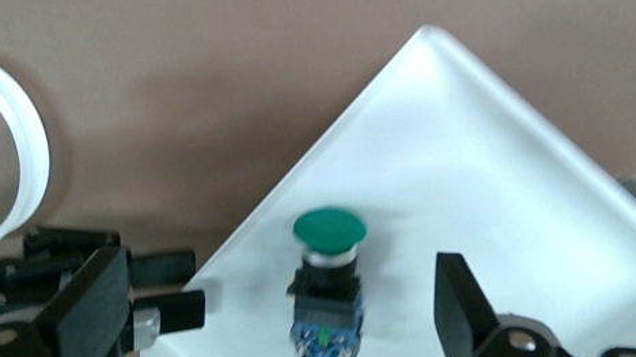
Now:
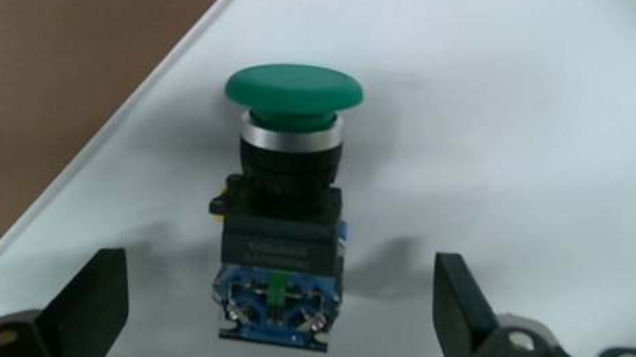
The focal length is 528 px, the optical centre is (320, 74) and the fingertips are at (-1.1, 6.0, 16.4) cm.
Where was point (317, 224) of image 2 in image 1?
[343, 302]
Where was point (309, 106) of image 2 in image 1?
[338, 241]
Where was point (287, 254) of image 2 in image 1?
[328, 318]
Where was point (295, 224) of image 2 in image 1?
[332, 302]
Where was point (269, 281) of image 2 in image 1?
[319, 332]
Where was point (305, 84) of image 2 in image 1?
[335, 229]
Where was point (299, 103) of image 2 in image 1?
[333, 240]
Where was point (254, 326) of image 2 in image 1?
[312, 356]
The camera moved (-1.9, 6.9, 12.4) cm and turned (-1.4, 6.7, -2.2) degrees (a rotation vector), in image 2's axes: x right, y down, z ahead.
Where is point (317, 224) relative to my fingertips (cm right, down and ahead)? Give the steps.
Same point in image 1: (343, 302)
Lens distortion: small
Without the rotation = (343, 302) rotated by (1.4, -6.7, 2.2) degrees = (273, 287)
Shift in y = 287 - 224 = 63 px
Pixels from centre = 287 - 74 = 213 px
Depth = (focal length * move down - pixels from centre * move ahead) / shift = (528 * 6.9 - 213 * 12.4) / 63 = (3643.2 - 2641.2) / 63 = 1002 / 63 = 15.9 cm
Right of the camera = (x - centre x) * depth / focal length = (317 - 320) * 15.9 / 528 = -0.1 cm
Down from the camera = (y - centre y) * depth / focal length = (224 - 74) * 15.9 / 528 = 4.5 cm
From the fingertips = (right, down, depth) - fingertips = (-0.1, 4.5, 15.9) - (-1.1, 6.0, 16.4) = (1.0, -1.5, -0.5) cm
Is that point where the fingertips would close? maybe
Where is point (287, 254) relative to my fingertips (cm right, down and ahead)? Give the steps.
Same point in image 1: (328, 318)
Lens distortion: small
Without the rotation = (328, 318) rotated by (1.4, -6.7, 2.2) degrees = (257, 303)
Shift in y = 303 - 254 = 49 px
Pixels from centre = 303 - 74 = 229 px
Depth = (focal length * move down - pixels from centre * move ahead) / shift = (528 * 6.9 - 229 * 12.4) / 49 = (3643.2 - 2839.6) / 49 = 803.6 / 49 = 16.4 cm
Right of the camera = (x - centre x) * depth / focal length = (287 - 320) * 16.4 / 528 = -1.0 cm
Down from the camera = (y - centre y) * depth / focal length = (254 - 74) * 16.4 / 528 = 5.6 cm
From the fingertips = (right, down, depth) - fingertips = (-1.0, 5.6, 16.4) - (-1.1, 6.0, 16.4) = (0.1, -0.4, 0.0) cm
Is that point where the fingertips would close? yes
